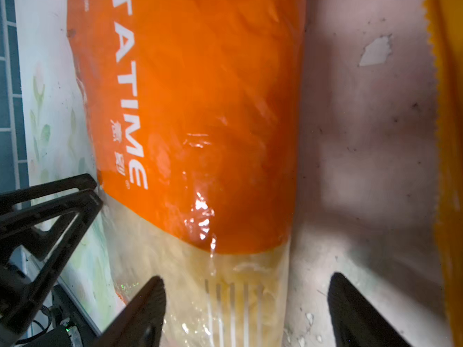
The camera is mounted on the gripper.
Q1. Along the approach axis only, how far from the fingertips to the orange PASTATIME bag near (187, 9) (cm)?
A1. Approx. 3.4 centimetres.

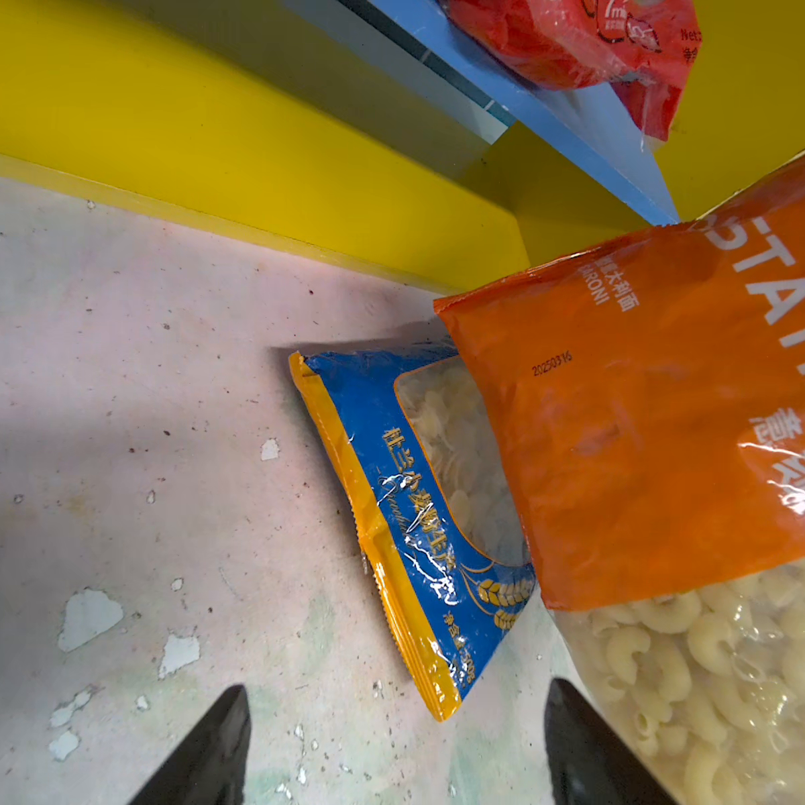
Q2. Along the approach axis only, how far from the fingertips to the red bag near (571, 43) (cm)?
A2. Approx. 16.2 centimetres.

